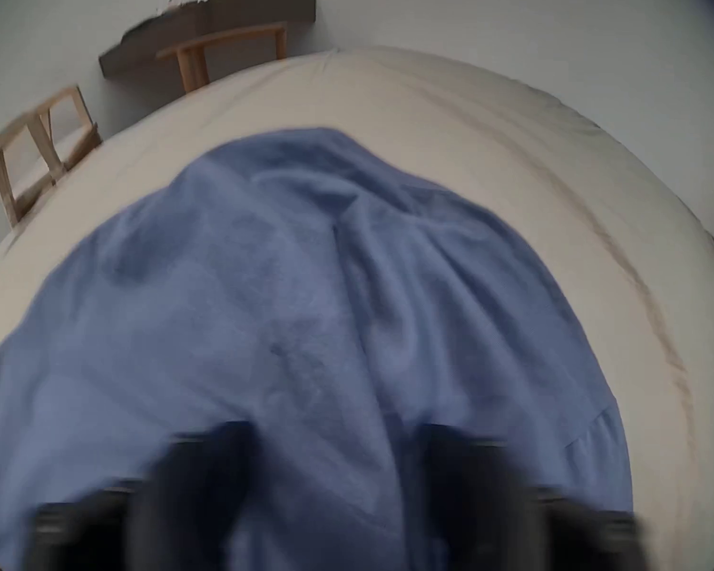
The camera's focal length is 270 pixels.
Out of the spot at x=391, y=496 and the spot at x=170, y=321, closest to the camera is the spot at x=391, y=496.
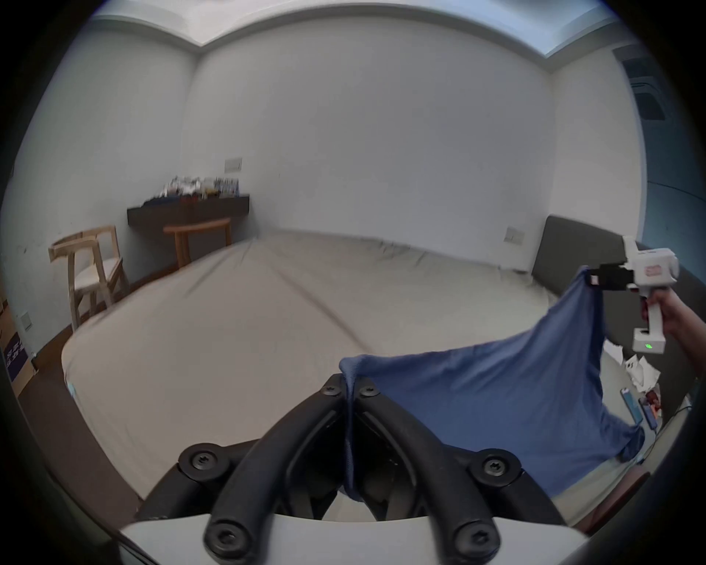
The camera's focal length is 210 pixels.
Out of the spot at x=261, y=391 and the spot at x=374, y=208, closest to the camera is the spot at x=261, y=391.
